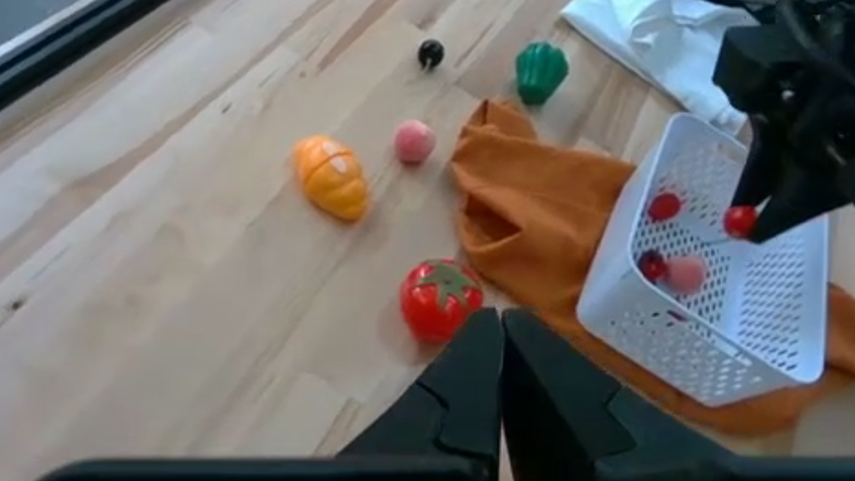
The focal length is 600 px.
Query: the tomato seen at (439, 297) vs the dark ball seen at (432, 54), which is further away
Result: the dark ball
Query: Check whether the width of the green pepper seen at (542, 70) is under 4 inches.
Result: yes
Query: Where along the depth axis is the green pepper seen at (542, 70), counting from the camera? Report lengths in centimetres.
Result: 54.4 centimetres
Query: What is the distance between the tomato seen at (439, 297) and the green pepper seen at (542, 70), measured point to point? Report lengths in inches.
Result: 10.6 inches
